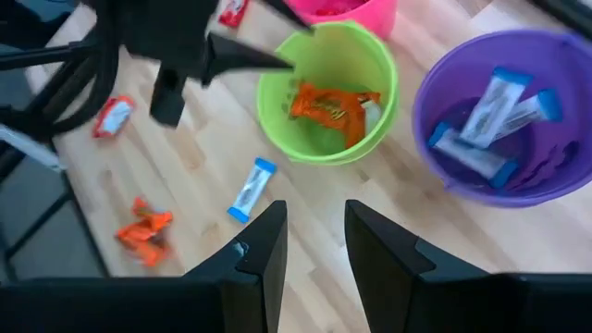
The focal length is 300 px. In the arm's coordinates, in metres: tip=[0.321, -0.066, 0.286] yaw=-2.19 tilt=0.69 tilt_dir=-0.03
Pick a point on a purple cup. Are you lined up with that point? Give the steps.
Purple cup: at (548, 67)
Spot straight below the gripper: (402, 223)
Offset right in the picture ≈ 0.140 m
Offset up in the picture ≈ 0.136 m
Picture right, in the arm's axes = (cos(yaw), sin(yaw)) = (cos(-2.19), sin(-2.19)) = (-0.580, -0.814)
Picture up, in the arm's axes = (-sin(yaw), cos(yaw)) = (0.814, -0.580)
Move = offset right × picture right + offset up × picture up = 0.140 × (-0.580, -0.814) + 0.136 × (0.814, -0.580) = (0.030, -0.193) m
New position = tip + move = (0.321, -0.066) + (0.030, -0.193) = (0.351, -0.259) m
Length of the move = √(0.030² + (-0.193)²) = 0.195 m
Lined up (within 0.02 m)? 0.195 ≥ 0.02, so no
